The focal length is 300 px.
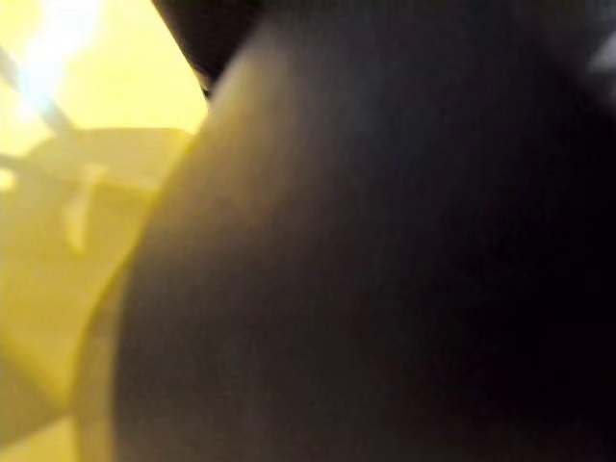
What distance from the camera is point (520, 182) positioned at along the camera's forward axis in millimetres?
73

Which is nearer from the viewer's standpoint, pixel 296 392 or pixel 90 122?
pixel 296 392

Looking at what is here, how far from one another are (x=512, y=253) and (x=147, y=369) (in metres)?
0.060

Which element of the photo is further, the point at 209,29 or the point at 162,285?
the point at 209,29

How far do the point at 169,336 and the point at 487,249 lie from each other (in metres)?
0.052

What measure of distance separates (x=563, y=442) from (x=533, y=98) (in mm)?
90

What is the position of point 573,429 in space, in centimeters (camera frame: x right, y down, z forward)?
(6.8, 4.8, 7.8)

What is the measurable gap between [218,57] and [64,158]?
4.4cm

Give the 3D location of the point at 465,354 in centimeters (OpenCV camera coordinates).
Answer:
(2.4, 1.7, 4.8)

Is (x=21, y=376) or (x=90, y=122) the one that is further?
(x=90, y=122)

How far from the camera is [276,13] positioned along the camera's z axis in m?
0.055

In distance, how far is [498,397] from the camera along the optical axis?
8.3cm

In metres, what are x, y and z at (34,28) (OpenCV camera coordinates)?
(-0.058, -0.046, 0.062)

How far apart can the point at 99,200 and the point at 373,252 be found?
0.183 ft

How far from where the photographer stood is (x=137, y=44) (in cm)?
7.6

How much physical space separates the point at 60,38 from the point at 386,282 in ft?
0.284

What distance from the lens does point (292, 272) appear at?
1.70 inches

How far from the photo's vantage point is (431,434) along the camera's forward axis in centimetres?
8.4

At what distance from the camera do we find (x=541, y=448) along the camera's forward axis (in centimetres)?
8.0

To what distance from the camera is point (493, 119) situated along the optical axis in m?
0.046

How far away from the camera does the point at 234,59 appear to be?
66 mm
